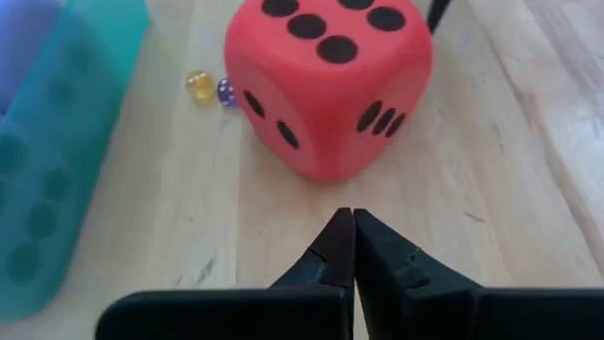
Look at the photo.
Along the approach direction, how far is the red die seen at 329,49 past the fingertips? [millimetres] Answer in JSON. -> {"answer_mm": 41}
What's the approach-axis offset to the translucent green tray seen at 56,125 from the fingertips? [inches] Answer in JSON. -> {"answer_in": 2.3}
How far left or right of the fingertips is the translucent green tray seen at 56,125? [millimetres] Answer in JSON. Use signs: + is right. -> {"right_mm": -142}
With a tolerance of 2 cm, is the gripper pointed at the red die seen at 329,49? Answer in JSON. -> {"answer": false}
